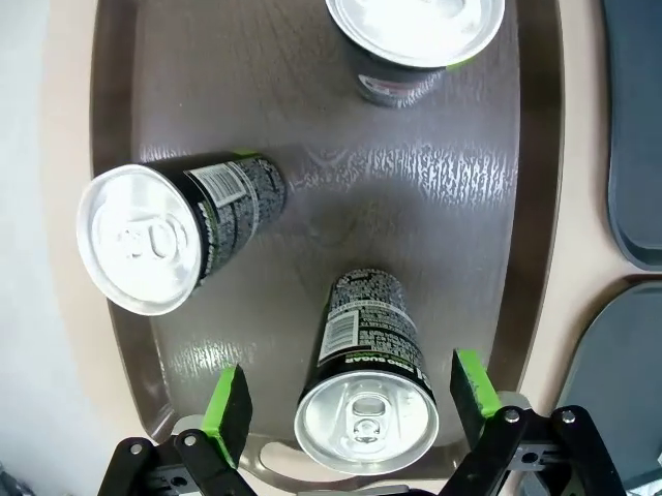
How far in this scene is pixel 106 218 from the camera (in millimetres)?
112

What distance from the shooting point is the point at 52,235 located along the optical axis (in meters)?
0.254

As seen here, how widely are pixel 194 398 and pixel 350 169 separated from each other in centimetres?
21.9

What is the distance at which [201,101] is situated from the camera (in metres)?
0.211

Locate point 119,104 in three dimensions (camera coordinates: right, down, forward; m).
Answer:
(-0.141, -0.099, 0.209)

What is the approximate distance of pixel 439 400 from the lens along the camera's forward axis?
254mm

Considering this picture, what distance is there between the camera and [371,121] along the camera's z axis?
20.5 centimetres

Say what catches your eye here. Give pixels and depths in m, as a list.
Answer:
- brown tray (414, 207): 0.217 m
- upright can (364, 331): 0.144 m

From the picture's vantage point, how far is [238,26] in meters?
0.196

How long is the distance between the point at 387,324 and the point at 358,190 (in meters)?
0.093

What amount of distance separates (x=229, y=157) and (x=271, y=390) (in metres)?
0.175

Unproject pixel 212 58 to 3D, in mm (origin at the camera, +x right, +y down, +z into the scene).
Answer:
(-73, -121, 203)

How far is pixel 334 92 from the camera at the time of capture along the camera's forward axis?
20.2 cm

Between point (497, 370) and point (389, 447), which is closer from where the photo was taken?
point (389, 447)

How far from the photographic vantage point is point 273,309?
0.807ft

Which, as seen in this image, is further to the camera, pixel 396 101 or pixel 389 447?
pixel 396 101

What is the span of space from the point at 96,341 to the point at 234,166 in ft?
0.769

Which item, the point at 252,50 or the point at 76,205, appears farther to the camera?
the point at 76,205
